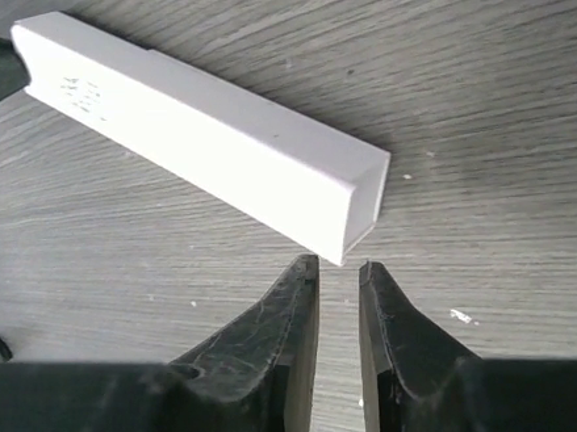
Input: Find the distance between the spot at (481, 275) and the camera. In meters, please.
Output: About 0.170 m
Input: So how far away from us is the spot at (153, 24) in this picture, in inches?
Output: About 8.2 in
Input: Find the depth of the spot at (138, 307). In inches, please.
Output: About 12.6 in
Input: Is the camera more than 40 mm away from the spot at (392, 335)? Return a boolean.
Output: True
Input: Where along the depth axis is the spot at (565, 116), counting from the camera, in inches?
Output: About 5.2 in
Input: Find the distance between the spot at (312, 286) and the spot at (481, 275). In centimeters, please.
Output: About 7.0 cm
